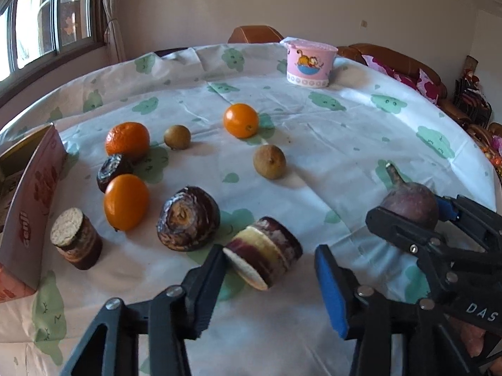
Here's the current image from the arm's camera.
the small brown fruit at column 269, row 160 is the destination; in depth from the camera, the pink cartoon tub at column 310, row 60 goes closer
the on-screen vertical direction for getting the pink cartoon tub at column 310, row 60 to the small brown fruit at column 269, row 160 is down
